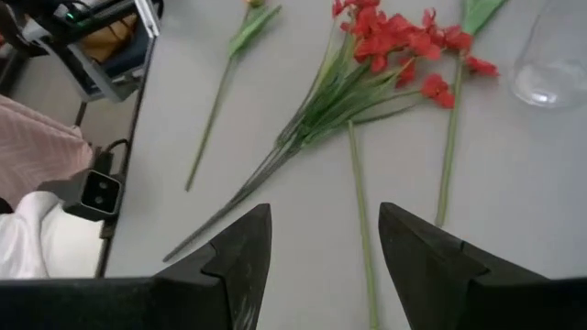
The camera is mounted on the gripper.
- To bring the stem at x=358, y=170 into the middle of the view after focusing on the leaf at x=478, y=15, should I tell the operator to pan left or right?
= left
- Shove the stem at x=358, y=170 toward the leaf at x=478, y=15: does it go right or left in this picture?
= right
